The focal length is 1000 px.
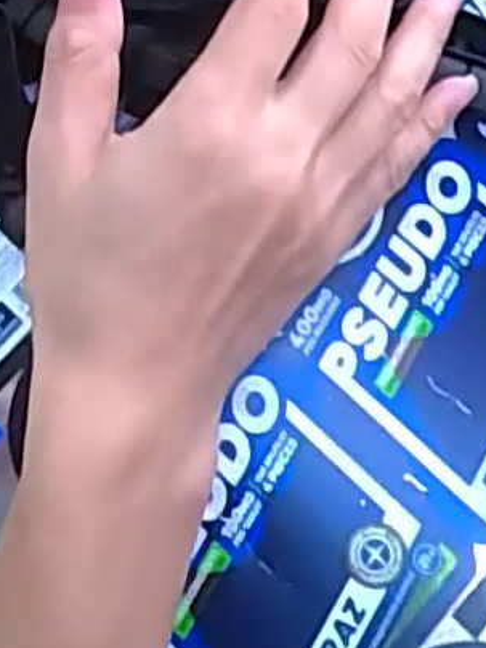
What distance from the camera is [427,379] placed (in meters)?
0.33

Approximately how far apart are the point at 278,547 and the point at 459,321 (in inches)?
3.60

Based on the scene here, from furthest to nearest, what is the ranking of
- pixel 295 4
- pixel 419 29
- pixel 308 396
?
pixel 308 396
pixel 419 29
pixel 295 4

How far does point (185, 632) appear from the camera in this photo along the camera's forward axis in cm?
32.4

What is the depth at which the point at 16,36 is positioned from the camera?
0.31 metres

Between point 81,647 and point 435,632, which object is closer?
point 81,647

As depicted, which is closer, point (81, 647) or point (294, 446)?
point (81, 647)

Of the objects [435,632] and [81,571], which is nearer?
[81,571]

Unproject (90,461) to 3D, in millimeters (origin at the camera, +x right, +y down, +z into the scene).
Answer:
(-41, 36, 276)

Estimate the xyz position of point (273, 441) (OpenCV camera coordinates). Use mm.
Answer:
(9, 36, 326)

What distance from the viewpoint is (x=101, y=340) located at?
27.5 centimetres

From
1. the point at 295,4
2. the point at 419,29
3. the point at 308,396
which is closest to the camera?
the point at 295,4

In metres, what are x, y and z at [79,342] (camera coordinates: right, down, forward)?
(-0.045, 0.005, 0.277)

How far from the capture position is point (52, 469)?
0.909ft

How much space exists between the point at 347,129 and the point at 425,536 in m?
0.13

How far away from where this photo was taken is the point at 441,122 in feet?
1.03

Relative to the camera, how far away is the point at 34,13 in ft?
1.04

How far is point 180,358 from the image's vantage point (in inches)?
11.06

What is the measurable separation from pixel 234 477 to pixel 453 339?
0.271 ft

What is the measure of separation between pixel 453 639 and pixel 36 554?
0.427 feet

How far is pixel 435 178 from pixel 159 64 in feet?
0.33

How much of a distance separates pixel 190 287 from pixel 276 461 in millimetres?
77

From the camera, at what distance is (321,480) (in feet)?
1.07
